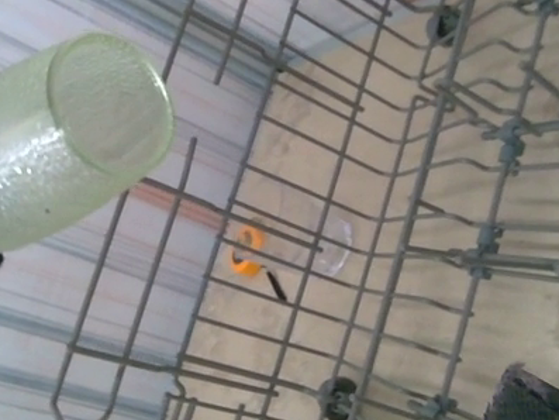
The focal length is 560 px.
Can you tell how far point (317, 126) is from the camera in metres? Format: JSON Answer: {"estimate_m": 0.675}
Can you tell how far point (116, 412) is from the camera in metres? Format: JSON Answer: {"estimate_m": 0.768}
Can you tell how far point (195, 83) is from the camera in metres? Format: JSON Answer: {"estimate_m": 0.819}
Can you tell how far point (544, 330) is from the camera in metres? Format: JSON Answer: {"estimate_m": 0.353}
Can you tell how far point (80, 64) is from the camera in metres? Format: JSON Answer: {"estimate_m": 0.195}
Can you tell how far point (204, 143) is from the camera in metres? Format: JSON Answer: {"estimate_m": 0.829}
